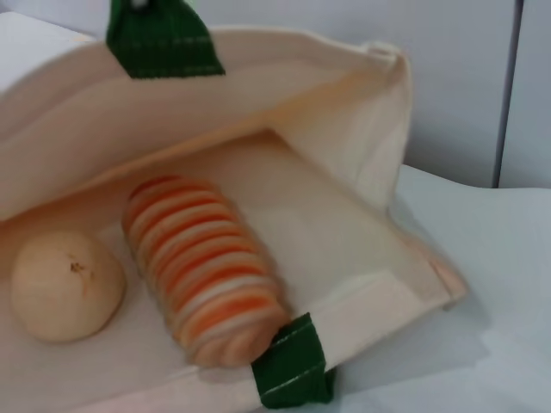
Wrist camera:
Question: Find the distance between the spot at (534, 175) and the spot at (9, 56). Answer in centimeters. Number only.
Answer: 64

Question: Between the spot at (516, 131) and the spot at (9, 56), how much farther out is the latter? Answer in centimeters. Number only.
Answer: 35

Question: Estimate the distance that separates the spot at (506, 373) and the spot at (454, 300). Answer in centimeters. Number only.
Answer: 4

